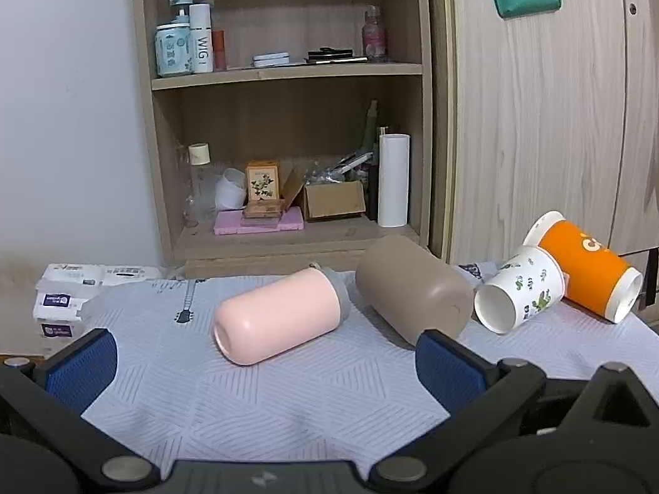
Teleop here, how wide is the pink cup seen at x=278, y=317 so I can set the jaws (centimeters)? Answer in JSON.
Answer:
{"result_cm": 6.2}
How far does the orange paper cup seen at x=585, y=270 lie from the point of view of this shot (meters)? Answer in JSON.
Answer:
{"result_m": 0.410}
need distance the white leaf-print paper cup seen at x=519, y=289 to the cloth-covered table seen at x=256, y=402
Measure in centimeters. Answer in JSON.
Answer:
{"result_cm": 26.4}
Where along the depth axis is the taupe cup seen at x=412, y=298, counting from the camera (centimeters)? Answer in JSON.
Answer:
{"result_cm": 39.1}
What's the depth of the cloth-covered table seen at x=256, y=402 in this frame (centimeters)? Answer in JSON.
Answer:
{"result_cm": 35.8}
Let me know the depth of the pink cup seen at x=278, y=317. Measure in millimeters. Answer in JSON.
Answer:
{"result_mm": 396}
